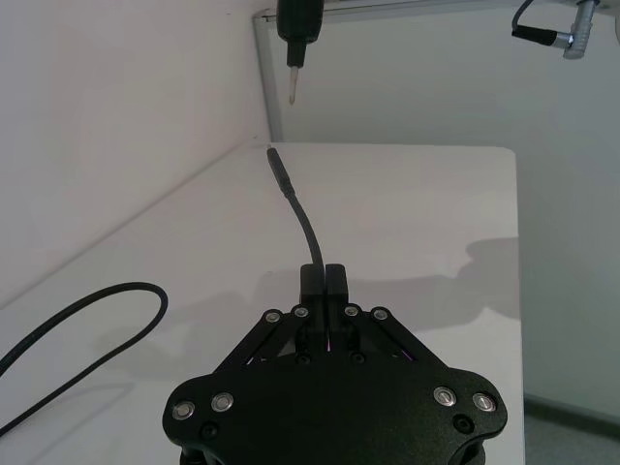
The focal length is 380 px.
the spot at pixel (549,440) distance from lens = 1030 mm.
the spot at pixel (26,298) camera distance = 439 mm.
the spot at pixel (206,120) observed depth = 720 mm.
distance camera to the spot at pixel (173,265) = 454 mm.
